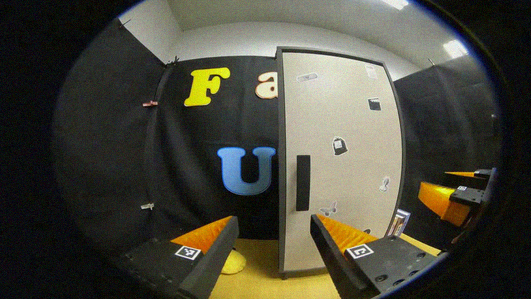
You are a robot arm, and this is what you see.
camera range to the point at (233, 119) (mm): 831
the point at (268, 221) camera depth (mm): 791
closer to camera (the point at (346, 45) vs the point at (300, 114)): point at (300, 114)
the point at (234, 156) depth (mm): 806
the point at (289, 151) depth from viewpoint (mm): 350
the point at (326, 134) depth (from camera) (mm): 346
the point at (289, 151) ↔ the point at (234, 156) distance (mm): 510
